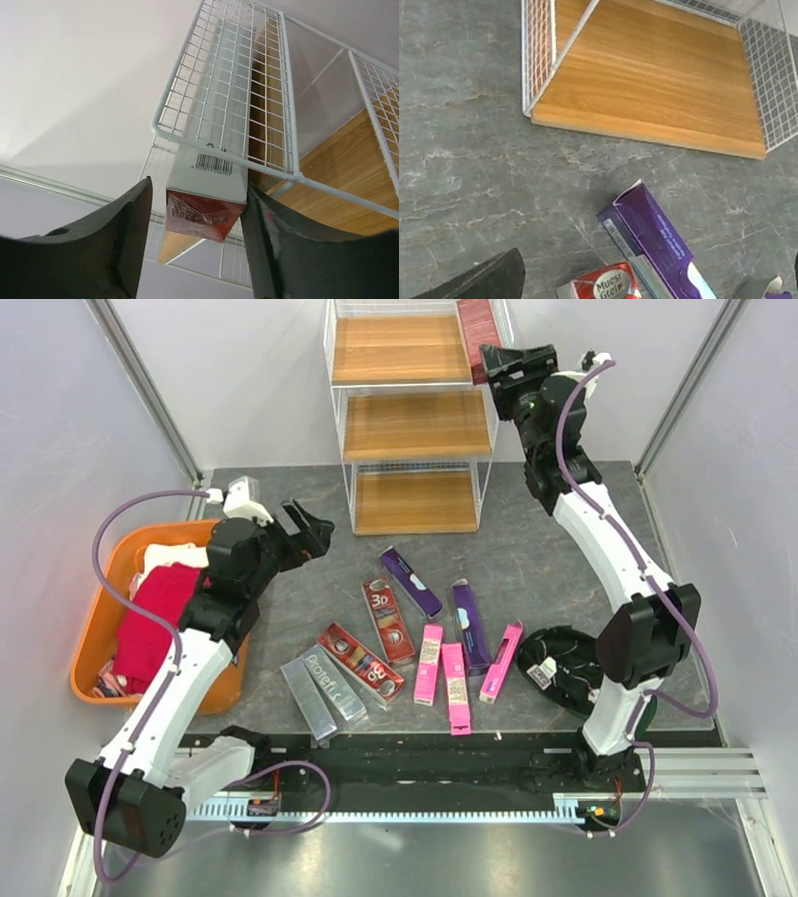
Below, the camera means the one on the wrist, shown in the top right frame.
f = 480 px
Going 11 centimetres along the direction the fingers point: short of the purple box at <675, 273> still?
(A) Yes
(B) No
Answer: A
